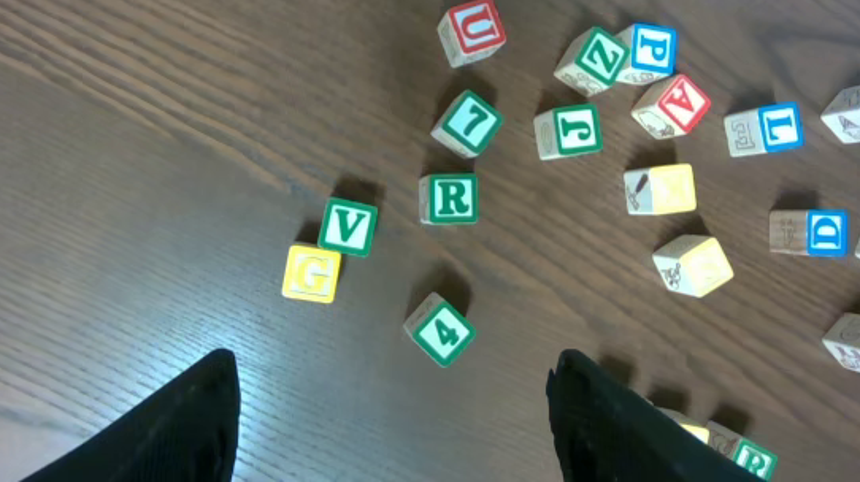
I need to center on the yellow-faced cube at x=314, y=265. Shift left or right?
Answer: Looks like left.
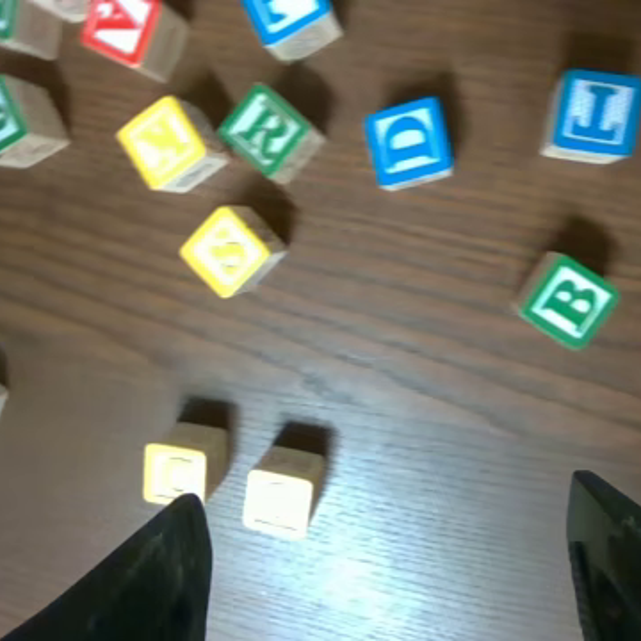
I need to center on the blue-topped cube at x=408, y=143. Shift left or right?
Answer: Looks like right.
